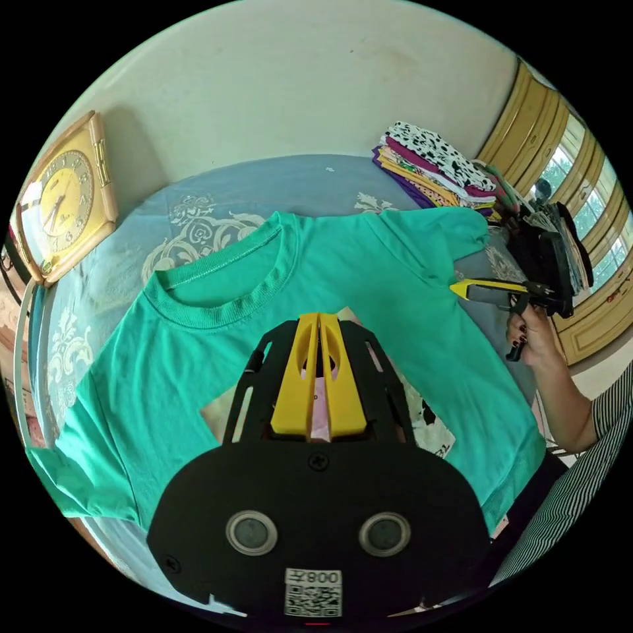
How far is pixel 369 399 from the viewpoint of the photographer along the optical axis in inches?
2.75

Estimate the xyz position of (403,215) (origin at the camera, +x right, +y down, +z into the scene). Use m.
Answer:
(0.184, -0.235, 0.350)

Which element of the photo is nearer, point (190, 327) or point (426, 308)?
point (190, 327)

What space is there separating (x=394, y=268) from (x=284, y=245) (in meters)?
0.185

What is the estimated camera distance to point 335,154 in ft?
1.588

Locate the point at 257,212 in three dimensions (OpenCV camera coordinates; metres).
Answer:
(-0.119, -0.202, 0.301)

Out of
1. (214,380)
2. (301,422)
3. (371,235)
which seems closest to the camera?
(301,422)

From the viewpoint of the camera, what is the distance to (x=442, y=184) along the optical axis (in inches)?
14.21

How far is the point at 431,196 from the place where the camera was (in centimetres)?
40.5

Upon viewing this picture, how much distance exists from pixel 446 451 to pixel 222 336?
338mm

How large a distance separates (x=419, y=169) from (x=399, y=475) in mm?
655

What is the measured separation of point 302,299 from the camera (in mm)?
242

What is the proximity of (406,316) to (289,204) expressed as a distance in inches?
11.86

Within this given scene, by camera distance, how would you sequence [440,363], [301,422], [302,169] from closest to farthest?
1. [301,422]
2. [440,363]
3. [302,169]

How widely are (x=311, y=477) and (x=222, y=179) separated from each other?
546 mm

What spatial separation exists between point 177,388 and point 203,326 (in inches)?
3.19

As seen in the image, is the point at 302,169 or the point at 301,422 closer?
the point at 301,422

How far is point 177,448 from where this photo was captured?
13.9 cm

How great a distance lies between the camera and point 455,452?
186 mm

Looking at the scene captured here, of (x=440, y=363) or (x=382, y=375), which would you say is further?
(x=440, y=363)

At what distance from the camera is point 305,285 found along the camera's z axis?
9.90 inches

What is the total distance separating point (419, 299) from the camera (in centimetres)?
27.7

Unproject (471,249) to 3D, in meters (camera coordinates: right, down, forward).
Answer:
(0.422, -0.200, 0.393)
